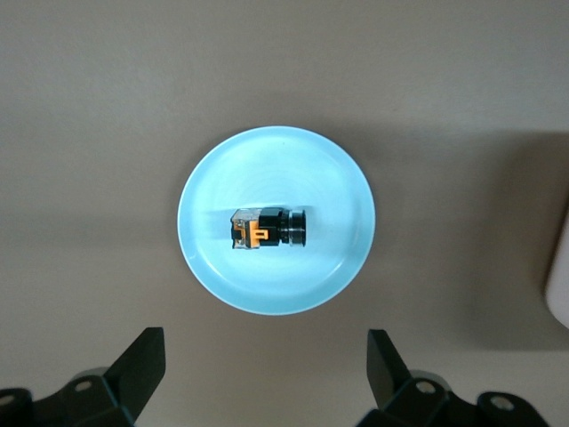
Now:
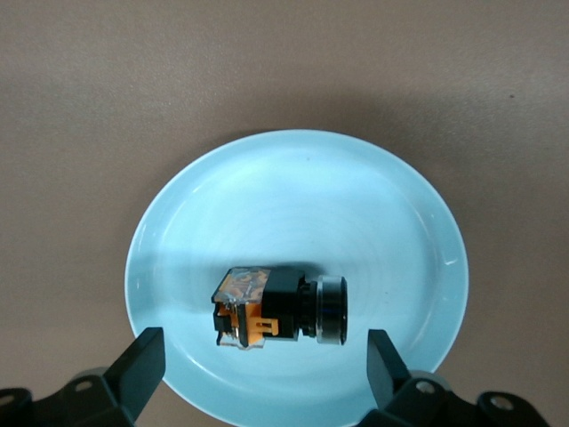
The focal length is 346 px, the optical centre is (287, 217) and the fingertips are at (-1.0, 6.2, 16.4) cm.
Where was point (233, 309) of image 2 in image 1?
[242, 225]
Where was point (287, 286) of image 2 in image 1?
[272, 213]
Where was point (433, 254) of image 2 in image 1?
[356, 201]
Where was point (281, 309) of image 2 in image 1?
[269, 224]
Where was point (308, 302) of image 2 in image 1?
[284, 222]
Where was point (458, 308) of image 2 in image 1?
[370, 230]
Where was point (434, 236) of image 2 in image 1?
[356, 190]
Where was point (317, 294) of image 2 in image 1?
[289, 219]
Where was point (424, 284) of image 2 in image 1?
[352, 219]
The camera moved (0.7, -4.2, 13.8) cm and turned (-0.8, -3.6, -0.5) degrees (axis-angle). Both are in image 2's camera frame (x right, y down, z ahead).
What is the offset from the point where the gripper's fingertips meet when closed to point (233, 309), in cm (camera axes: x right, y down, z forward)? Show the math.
Same point in image 1: (242, 225)
Lens distortion: small
Corrected for the turn = (242, 225) rotated by (0.8, 3.6, 0.5) degrees = (264, 220)
Parallax in y = 220 − 309 = -89 px
Pixels from centre = 220 − 217 = 3 px
Depth = (focal length × move down − pixels from centre × move ahead) / parallax = (346 × (-4.2) − 3 × 13.8) / (-89) = (-1453.2 − 41.4) / (-89) = -1494.6 / (-89) = 16.8 cm
Right of the camera = (x − centre x) × depth / focal length = (233 − 287) × 16.8 / 346 = -2.6 cm
Down from the camera = (y − centre y) × depth / focal length = (309 − 217) × 16.8 / 346 = 4.5 cm
From the fingertips = (right, down, depth) − fingertips = (-2.6, 4.5, 16.8) − (-1.0, 6.2, 16.4) = (-1.6, -1.7, 0.4) cm
Between the fingers? maybe
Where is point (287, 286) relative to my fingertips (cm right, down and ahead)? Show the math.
Same point in image 1: (272, 213)
Lens distortion: small
Corrected for the turn = (272, 213) rotated by (0.8, 3.6, 0.5) degrees = (294, 208)
Parallax in y = 208 − 286 = -78 px
Pixels from centre = 208 − 217 = -9 px
Depth = (focal length × move down − pixels from centre × move ahead) / parallax = (346 × (-4.2) − (-9) × 13.8) / (-78) = (-1453.2 − (-124.2)) / (-78) = -1329 / (-78) = 17.0 cm
Right of the camera = (x − centre x) × depth / focal length = (287 − 287) × 17.0 / 346 = 0.0 cm
Down from the camera = (y − centre y) × depth / focal length = (286 − 217) × 17.0 / 346 = 3.4 cm
From the fingertips = (right, down, depth) − fingertips = (0.0, 3.4, 17.0) − (-1.0, 6.2, 16.4) = (1.0, -2.8, 0.6) cm
Between the fingers? no
